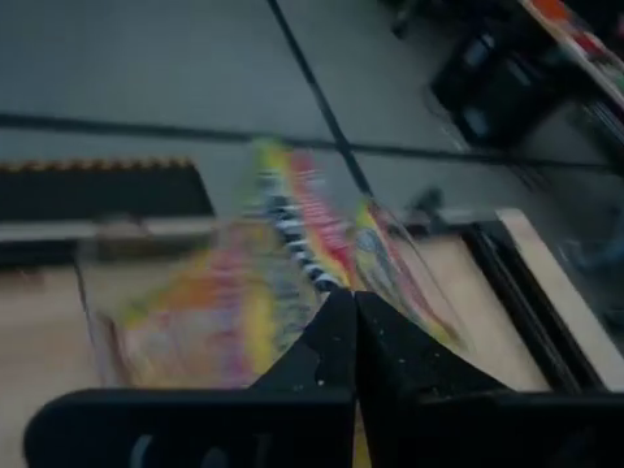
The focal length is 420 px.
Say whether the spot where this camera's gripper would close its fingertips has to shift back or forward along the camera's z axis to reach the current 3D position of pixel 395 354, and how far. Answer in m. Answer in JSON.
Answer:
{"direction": "back", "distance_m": 0.041}

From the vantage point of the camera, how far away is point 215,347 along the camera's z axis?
1.042 ft

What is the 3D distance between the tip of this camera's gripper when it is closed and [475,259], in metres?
0.498

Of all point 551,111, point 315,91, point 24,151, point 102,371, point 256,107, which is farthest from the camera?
point 551,111

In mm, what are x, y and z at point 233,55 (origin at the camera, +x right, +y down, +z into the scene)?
(-410, -934, 2205)

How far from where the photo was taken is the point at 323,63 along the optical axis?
258.1cm

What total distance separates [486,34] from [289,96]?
146.7 centimetres

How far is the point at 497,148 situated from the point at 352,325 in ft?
10.467

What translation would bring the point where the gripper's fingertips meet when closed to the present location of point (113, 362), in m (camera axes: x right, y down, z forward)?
(-0.155, 0.073, 0.195)

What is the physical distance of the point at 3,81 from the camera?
4.822 feet

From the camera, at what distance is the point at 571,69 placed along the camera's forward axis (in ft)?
8.502

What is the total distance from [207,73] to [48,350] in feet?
6.388

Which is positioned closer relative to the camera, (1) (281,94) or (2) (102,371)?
(2) (102,371)

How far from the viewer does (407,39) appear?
3.393m

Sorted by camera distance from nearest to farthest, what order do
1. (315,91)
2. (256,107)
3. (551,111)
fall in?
1. (256,107)
2. (315,91)
3. (551,111)

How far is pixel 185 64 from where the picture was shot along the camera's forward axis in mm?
1977

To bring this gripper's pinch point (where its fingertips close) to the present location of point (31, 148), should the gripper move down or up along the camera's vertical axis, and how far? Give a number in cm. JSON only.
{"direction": "up", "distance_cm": 29.6}

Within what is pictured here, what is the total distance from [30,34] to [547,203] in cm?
296.0

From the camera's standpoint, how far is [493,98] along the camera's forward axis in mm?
2722

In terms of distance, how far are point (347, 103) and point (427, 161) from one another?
1.868ft

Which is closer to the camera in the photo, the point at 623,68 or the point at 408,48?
the point at 623,68

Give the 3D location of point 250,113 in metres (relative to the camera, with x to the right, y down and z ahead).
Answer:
(-0.290, -0.566, 1.989)

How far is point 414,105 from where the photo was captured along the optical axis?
2.774 metres

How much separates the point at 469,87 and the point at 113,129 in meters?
2.304

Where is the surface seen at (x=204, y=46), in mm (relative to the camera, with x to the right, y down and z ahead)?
(-540, -948, 2130)

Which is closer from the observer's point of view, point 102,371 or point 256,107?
point 102,371

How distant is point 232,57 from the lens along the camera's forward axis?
2182mm
